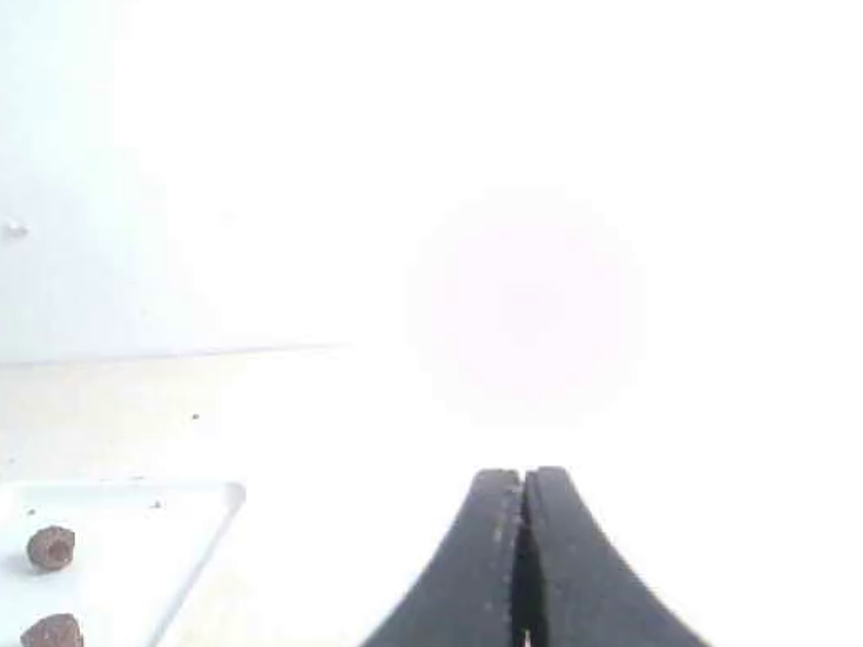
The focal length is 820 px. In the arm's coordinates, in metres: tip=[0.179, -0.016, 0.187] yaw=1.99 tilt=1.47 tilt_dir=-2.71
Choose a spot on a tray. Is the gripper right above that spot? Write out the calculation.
Tray: pixel (165, 576)
Spot straight below the gripper: below the picture
Offset right in the picture ≈ -0.199 m
Offset up in the picture ≈ 0.243 m
Picture right, in the arm's axes = (cos(yaw), sin(yaw)) = (cos(1.99), sin(1.99)) = (-0.407, 0.913)
Picture up, in the arm's axes = (-sin(yaw), cos(yaw)) = (-0.913, -0.407)
Move = offset right × picture right + offset up × picture up = -0.199 × (-0.407, 0.913) + 0.243 × (-0.913, -0.407) = (-0.141, -0.281) m
New position = tip + move = (0.179, -0.016) + (-0.141, -0.281) = (0.038, -0.297) m
Distance to move = √((-0.141)² + (-0.281)²) = 0.314 m
Lined up (within 0.02 m)? 0.314 ≥ 0.02, so no
